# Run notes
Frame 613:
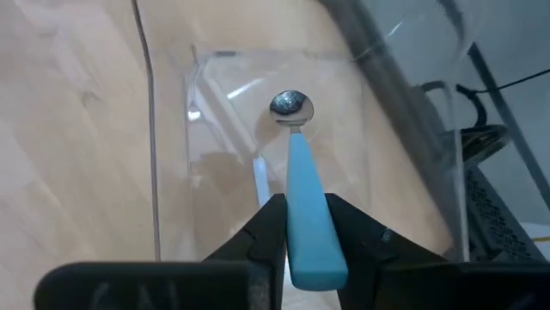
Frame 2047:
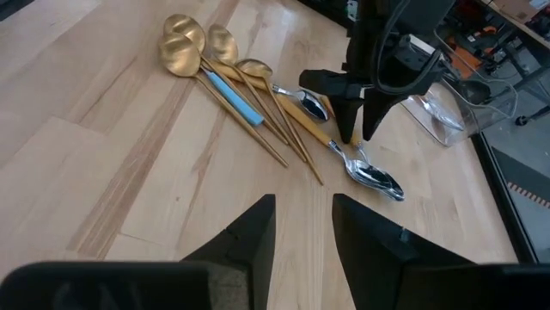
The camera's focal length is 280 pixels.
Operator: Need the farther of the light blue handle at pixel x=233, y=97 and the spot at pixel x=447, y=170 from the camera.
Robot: The spot at pixel x=447, y=170.
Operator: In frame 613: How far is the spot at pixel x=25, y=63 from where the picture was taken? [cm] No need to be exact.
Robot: 19 cm.
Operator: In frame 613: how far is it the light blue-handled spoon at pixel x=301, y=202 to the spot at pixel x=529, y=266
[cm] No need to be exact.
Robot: 6 cm.
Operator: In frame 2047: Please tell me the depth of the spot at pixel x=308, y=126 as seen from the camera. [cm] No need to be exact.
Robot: 37 cm.
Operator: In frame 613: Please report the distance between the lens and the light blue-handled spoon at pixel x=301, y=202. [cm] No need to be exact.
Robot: 9 cm.
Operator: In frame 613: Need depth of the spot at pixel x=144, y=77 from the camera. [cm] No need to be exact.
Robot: 21 cm.
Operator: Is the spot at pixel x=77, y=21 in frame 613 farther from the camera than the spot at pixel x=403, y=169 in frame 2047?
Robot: No.
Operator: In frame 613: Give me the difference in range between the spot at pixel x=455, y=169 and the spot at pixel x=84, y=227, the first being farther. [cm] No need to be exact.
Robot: 5 cm.
